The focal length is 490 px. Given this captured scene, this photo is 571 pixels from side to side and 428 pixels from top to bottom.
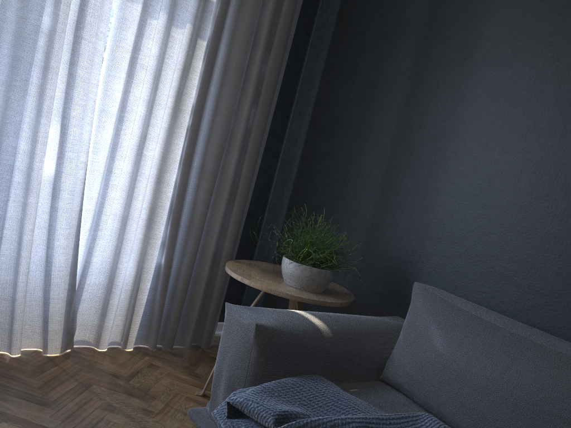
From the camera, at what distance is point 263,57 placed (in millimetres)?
2572

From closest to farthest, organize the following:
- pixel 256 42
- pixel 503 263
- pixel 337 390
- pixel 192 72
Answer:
pixel 337 390 → pixel 503 263 → pixel 192 72 → pixel 256 42

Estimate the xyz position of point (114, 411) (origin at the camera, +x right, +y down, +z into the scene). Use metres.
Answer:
(-0.66, 0.74, 1.92)

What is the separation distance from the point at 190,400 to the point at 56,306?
73 cm

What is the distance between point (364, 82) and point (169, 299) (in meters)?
1.54

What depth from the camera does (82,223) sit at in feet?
7.45

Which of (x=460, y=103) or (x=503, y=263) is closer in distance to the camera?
(x=503, y=263)

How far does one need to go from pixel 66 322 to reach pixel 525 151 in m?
2.09

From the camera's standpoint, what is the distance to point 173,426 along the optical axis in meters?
1.92

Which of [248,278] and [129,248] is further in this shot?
[129,248]

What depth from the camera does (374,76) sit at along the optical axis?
2.53 metres

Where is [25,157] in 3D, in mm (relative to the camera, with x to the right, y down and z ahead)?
(-1075, -267, 2043)

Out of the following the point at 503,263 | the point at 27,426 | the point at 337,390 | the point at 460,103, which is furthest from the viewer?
the point at 460,103

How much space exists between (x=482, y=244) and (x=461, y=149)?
16.4 inches

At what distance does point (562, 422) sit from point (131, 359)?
1855 millimetres

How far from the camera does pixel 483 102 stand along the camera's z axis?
203 cm

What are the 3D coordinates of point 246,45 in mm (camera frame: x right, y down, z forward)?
(-197, -893, 2509)

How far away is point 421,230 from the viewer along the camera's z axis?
2167mm

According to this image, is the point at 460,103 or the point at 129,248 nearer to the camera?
the point at 460,103

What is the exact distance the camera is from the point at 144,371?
7.59 ft

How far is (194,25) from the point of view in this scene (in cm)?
237

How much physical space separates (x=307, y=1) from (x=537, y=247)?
1.96 metres

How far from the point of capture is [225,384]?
1.55 m
